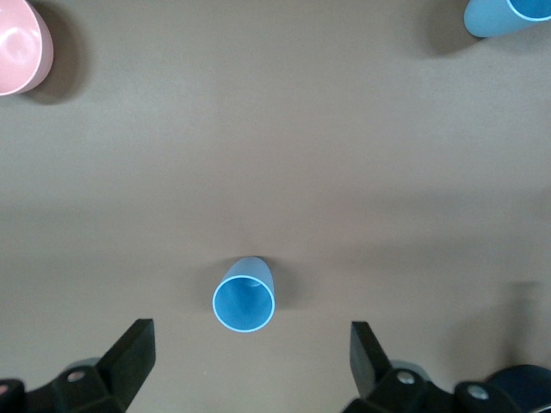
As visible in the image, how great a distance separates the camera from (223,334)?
547 mm

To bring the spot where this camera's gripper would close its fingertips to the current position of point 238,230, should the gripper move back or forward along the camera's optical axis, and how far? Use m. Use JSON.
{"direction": "forward", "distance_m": 0.345}

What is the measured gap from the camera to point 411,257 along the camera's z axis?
0.512 meters

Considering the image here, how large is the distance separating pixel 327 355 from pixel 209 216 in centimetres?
30.2

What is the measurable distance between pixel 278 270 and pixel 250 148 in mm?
192

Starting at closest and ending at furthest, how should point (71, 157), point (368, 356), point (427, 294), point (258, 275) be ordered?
point (368, 356) → point (258, 275) → point (71, 157) → point (427, 294)

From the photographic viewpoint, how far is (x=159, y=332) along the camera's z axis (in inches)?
21.63

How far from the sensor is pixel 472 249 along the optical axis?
507 mm

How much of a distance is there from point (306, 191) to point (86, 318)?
419mm

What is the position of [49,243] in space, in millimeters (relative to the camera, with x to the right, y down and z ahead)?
(-359, 56, 520)

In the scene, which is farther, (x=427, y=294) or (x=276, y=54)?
(x=427, y=294)

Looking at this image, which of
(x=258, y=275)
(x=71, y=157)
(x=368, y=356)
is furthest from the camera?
(x=71, y=157)

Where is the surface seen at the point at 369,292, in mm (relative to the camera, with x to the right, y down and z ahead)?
(146, 135, 526)

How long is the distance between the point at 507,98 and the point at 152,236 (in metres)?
0.552

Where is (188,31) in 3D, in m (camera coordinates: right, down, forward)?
(-0.121, -0.240, 0.450)

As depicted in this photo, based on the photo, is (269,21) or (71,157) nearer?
(269,21)

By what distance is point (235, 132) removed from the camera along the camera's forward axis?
47.7 cm

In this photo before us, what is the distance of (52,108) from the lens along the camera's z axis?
476mm

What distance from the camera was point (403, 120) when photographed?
1.537ft

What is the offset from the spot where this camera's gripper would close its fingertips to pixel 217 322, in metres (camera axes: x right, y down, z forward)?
(-0.088, 0.127, 0.379)

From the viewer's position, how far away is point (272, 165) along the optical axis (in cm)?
48.6

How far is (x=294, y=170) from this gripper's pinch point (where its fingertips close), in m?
0.345

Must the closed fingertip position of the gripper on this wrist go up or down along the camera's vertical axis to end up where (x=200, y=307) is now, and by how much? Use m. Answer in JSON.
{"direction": "down", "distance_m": 0.102}

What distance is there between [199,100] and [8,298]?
0.454 metres

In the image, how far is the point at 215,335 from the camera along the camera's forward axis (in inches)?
21.57

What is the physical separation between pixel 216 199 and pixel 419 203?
302mm
